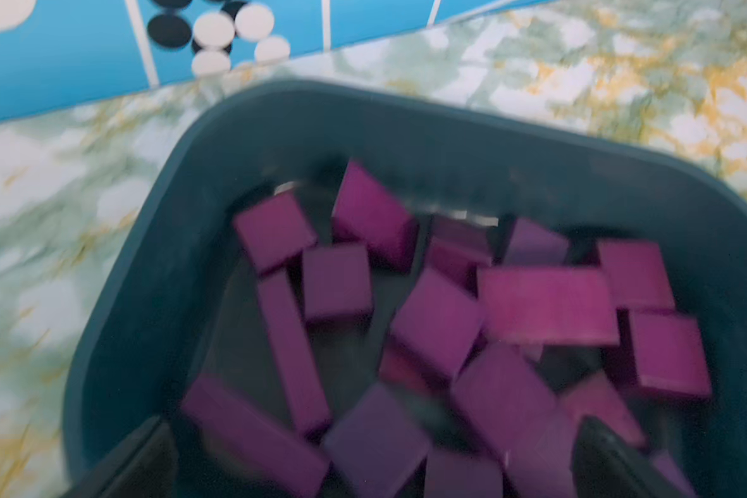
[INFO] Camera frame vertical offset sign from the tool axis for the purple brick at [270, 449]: down
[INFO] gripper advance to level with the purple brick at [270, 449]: 35mm
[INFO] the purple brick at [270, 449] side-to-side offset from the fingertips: 34mm to the left
